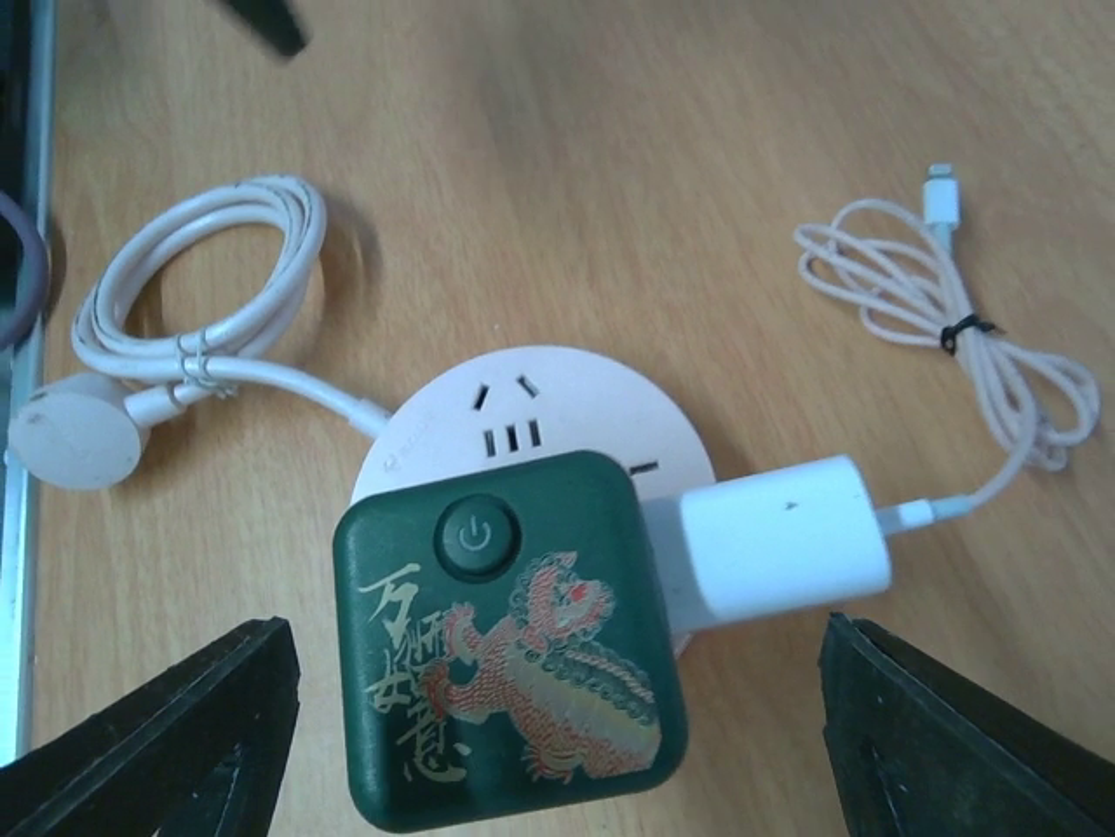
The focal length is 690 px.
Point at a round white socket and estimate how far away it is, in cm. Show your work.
Position in the image: (528, 401)
Endpoints: (389, 423), (690, 423)
Size in the image = 690 - 389 = 301 px
Actual size ≈ 8.5 cm
Distance from the camera = focal length * actual size / size in the image = 690 * 8.5 / 301 = 19.5 cm
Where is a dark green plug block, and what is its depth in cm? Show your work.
Position in the image: (509, 675)
Endpoints: (342, 672), (664, 611)
Size in the image = sqrt((664 - 342)^2 + (672 - 611)^2) = 328 px
Actual size ≈ 5.4 cm
Distance from the camera = focal length * actual size / size in the image = 690 * 5.4 / 328 = 11.4 cm
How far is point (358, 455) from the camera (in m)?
0.227
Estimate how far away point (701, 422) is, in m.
0.211
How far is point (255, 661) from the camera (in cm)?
8.3
